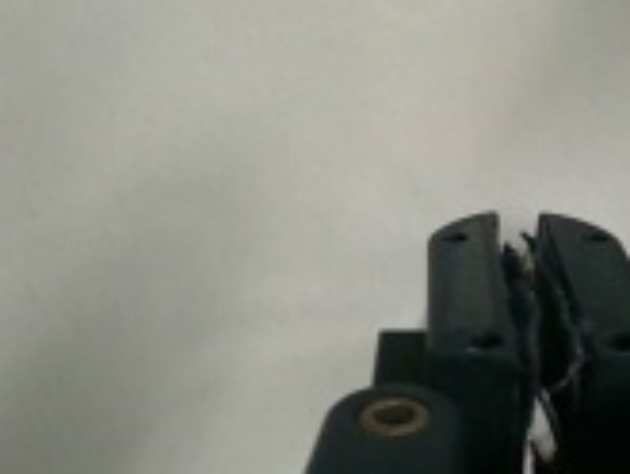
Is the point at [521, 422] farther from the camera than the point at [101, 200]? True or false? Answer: False.
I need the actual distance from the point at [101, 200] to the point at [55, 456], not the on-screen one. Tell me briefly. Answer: About 2.4 inches apart.
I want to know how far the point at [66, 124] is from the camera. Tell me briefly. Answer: It's 8.6 inches away.
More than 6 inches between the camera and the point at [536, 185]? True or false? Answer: True.
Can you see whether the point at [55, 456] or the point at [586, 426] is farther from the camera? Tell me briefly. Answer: The point at [55, 456] sits farther back.
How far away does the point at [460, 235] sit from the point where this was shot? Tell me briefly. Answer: I'd estimate 4.5 inches.
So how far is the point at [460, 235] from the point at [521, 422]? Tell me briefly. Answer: Looks like 1.6 inches.
